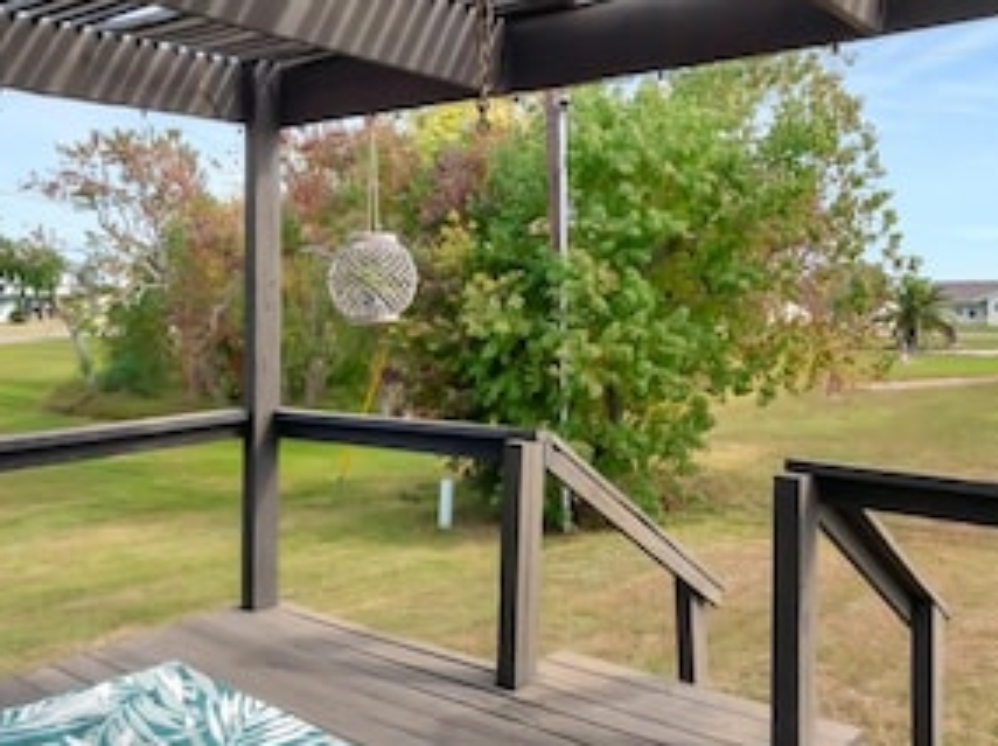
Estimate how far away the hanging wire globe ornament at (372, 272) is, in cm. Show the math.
Edges: (372, 230), (372, 325)
Real span ≈ 32.3 cm
Span in the image = 325 − 230 = 95 px
Focal length ≈ 1010 px
Distance = focal length × real span ÷ span in the image = 1010 × 32.3 ÷ 95 = 343.4 cm
